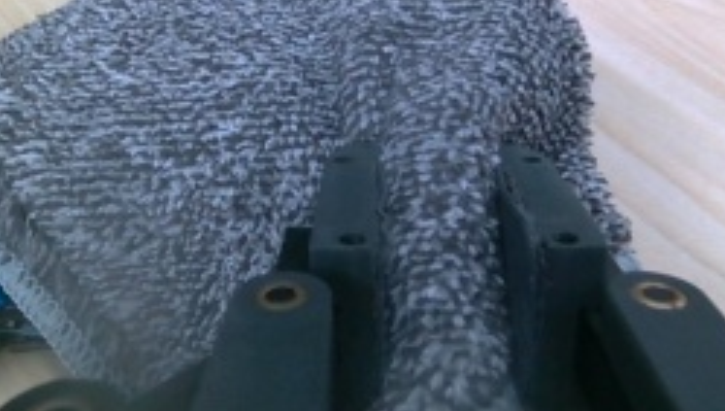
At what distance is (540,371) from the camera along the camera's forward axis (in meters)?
0.07

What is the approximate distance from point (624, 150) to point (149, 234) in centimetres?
13.4

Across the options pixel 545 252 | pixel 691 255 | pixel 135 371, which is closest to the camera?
pixel 545 252

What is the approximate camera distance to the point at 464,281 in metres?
0.07

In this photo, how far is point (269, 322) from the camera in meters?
0.06

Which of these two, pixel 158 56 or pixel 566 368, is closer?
pixel 566 368

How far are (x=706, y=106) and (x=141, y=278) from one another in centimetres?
16.2

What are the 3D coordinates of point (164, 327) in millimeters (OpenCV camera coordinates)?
(-27, 16, 88)

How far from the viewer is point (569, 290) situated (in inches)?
2.70

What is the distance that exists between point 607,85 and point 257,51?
11.9 centimetres

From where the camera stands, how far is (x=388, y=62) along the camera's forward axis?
98mm

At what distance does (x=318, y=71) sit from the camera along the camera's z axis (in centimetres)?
10.2

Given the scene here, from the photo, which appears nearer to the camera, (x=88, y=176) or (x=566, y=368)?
(x=566, y=368)

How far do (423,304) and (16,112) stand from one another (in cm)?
7.2

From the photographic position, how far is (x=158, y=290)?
0.292 feet

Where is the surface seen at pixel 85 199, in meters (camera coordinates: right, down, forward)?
(-0.040, -0.001, 0.094)

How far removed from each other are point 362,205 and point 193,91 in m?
0.04

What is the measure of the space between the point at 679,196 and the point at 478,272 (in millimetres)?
115

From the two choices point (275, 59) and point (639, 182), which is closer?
point (275, 59)

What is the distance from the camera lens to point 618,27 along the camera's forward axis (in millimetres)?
193

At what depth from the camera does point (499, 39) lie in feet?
0.32

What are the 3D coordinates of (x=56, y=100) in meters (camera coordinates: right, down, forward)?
(-0.048, -0.017, 0.100)

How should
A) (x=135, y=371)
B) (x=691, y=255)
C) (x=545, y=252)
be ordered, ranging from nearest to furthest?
1. (x=545, y=252)
2. (x=135, y=371)
3. (x=691, y=255)
